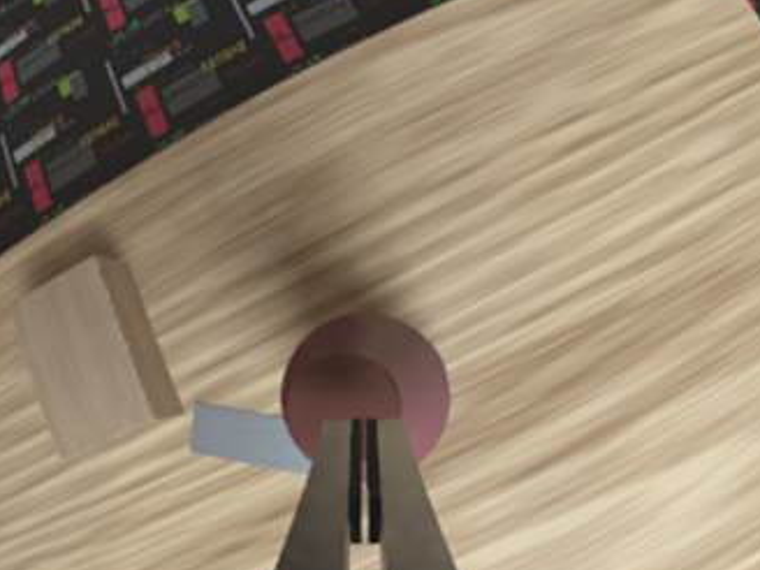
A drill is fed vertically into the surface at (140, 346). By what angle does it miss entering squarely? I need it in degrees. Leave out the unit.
89

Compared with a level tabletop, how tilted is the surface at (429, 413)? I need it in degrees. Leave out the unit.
61

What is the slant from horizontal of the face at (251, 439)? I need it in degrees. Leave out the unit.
0

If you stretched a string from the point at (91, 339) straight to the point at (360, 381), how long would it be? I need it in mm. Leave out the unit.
186

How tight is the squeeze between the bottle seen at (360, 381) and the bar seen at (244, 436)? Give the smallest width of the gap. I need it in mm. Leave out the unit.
4

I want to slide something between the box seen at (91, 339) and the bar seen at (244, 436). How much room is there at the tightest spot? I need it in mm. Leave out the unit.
5

